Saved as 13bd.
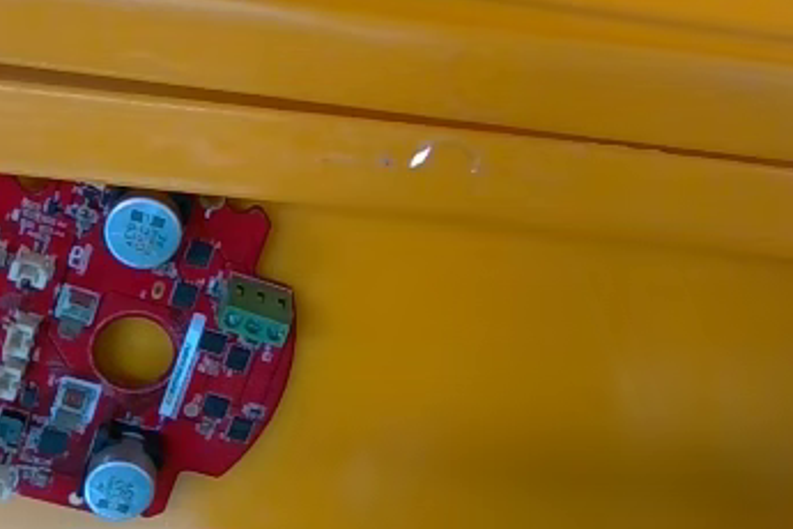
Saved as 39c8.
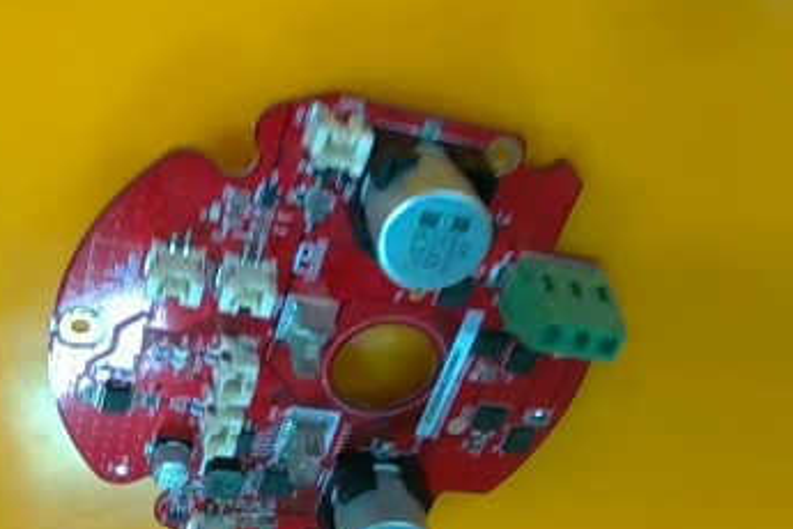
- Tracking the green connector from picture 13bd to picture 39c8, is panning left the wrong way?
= yes
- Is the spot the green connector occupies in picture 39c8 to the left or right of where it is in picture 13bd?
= right
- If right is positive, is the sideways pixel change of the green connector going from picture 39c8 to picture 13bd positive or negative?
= negative
